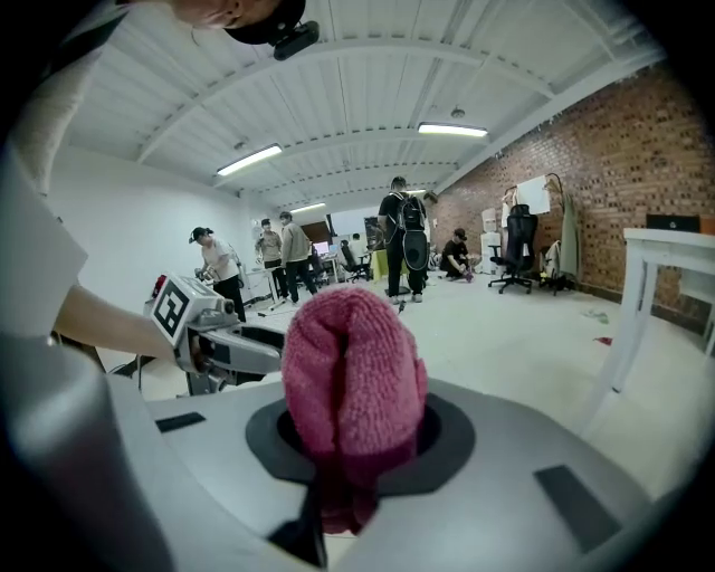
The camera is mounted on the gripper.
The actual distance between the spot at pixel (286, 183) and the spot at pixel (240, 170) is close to 152 cm.
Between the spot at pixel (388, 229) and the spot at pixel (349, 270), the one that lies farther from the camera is the spot at pixel (349, 270).
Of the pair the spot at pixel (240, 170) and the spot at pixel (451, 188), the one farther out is the spot at pixel (451, 188).
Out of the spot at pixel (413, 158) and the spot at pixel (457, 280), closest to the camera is the spot at pixel (457, 280).
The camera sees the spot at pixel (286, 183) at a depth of 389 cm.
